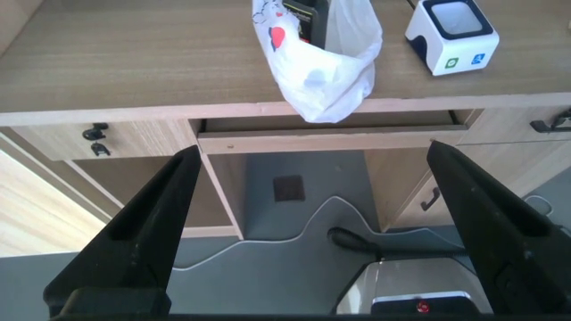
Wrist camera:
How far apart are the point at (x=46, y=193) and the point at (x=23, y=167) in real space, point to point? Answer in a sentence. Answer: The point at (x=46, y=193) and the point at (x=23, y=167) are 11.3 cm apart.
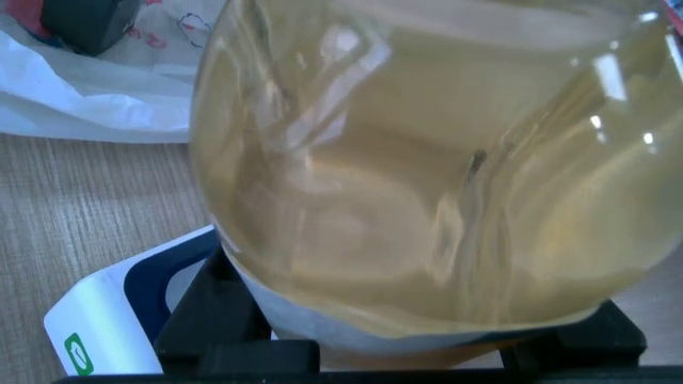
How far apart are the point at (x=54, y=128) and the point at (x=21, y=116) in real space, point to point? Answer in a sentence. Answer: The point at (x=54, y=128) and the point at (x=21, y=116) are 1.3 cm apart.
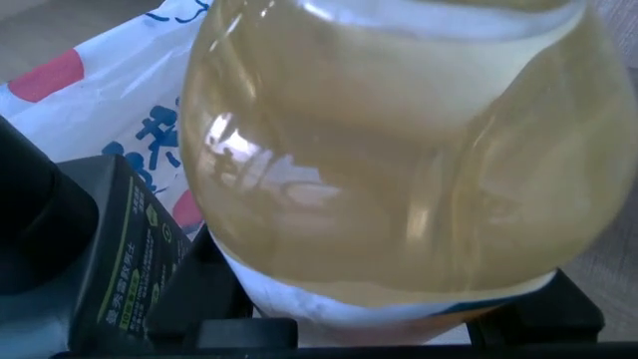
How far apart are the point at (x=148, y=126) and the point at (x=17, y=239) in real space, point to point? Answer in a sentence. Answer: The point at (x=148, y=126) and the point at (x=17, y=239) are 8.9 cm apart.
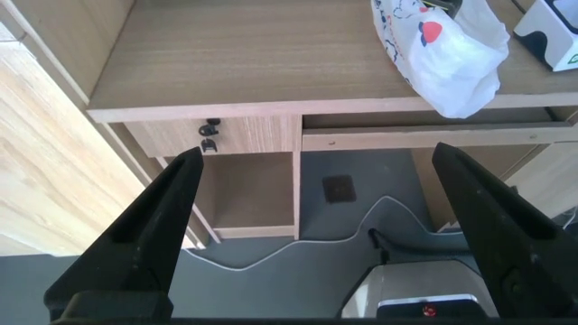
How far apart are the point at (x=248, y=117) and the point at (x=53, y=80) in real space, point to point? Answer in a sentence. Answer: The point at (x=248, y=117) and the point at (x=53, y=80) are 26.5 cm apart.
